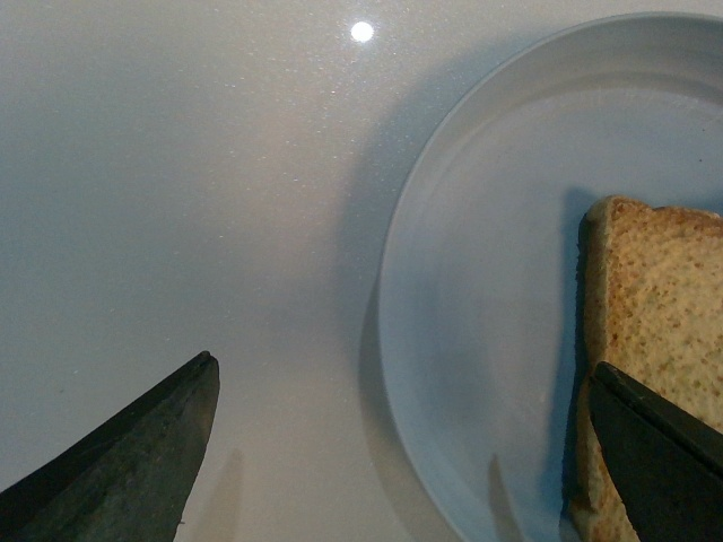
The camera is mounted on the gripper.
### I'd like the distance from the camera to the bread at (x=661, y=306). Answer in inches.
5.7 inches

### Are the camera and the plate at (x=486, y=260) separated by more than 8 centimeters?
Yes

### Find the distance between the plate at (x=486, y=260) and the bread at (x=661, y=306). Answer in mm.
57 millimeters

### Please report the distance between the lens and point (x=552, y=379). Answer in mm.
155 millimeters

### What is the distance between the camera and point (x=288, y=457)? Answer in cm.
15.2 centimeters

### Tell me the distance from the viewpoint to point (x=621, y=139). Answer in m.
0.162 meters

